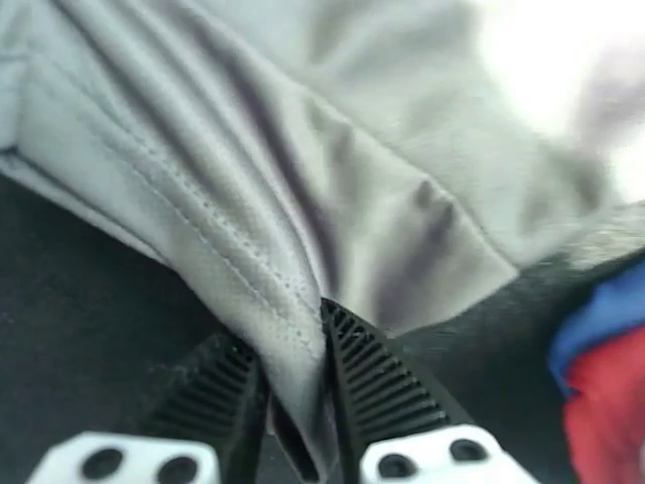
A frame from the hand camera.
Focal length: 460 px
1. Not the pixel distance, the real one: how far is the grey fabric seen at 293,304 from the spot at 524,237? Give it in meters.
0.08 meters
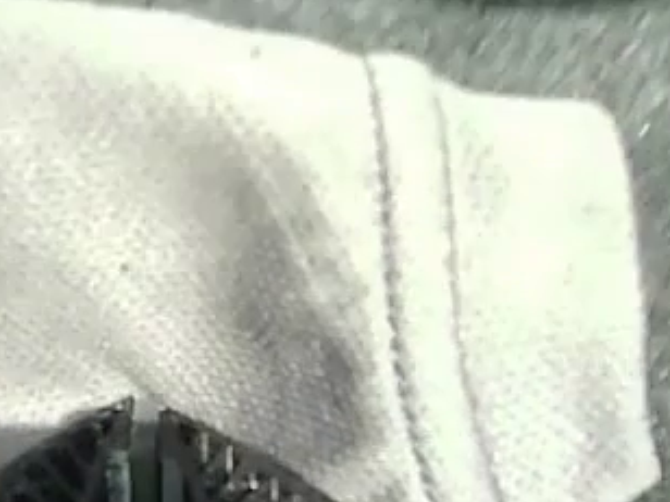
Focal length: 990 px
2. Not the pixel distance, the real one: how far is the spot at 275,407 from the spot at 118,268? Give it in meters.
0.03 meters
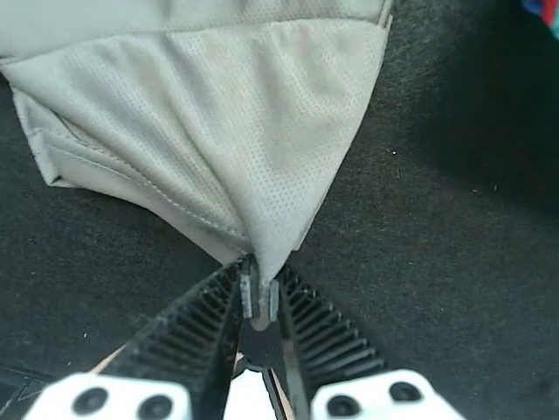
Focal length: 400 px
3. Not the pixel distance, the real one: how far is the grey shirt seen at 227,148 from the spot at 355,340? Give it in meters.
0.09 meters
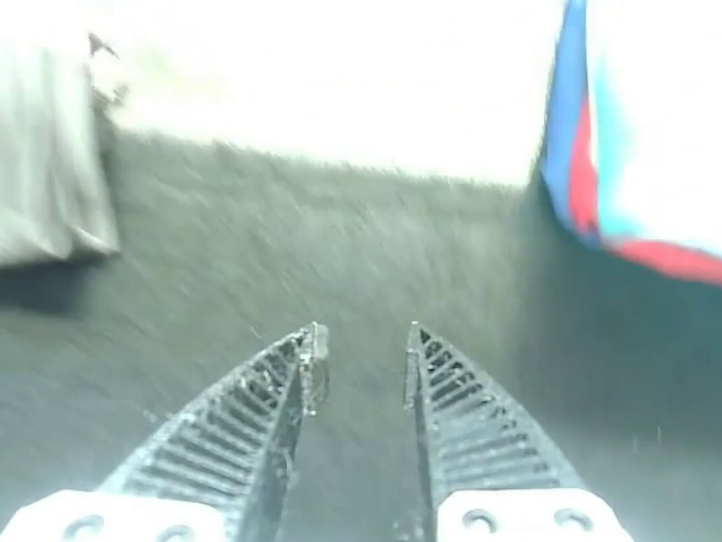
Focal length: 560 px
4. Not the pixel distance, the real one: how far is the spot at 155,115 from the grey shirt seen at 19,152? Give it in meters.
0.05 meters
